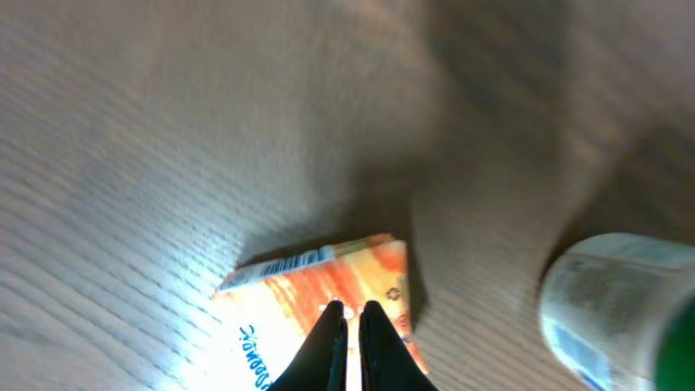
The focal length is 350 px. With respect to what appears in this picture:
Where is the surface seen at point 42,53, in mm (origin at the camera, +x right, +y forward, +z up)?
(-126, 143, 58)

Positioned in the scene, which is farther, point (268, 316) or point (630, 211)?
point (630, 211)

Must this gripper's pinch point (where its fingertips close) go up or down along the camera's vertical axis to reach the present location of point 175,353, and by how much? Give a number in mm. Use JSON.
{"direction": "down", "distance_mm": 36}

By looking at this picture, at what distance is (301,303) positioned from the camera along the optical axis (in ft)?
0.43

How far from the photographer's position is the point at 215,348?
15.5 centimetres

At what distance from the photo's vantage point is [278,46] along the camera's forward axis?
14.7 cm

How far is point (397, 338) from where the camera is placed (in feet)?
0.23

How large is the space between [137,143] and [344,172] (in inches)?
3.47

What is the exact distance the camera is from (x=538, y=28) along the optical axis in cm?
15.2

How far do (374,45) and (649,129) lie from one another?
5.09 inches

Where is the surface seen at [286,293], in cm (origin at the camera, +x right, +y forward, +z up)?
(-2.4, 13.1, -3.6)

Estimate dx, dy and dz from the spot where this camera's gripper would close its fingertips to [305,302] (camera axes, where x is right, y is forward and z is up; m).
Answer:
(-0.015, 0.035, -0.006)

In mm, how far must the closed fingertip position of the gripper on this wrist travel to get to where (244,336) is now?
56

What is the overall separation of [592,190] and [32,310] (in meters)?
0.25

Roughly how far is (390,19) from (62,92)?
0.459 feet

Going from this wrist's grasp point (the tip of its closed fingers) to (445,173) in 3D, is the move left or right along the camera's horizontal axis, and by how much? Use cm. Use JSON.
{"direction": "right", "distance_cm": 4.3}

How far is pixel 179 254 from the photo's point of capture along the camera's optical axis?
0.15 metres

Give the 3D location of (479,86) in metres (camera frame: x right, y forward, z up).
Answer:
(0.056, 0.153, 0.047)

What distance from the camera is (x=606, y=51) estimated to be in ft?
0.50

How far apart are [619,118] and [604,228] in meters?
0.05

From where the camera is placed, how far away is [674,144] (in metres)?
0.16

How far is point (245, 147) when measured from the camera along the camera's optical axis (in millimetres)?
150

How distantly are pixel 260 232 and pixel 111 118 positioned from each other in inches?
3.07

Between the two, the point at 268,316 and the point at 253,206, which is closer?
the point at 268,316

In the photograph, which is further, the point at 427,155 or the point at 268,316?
the point at 427,155
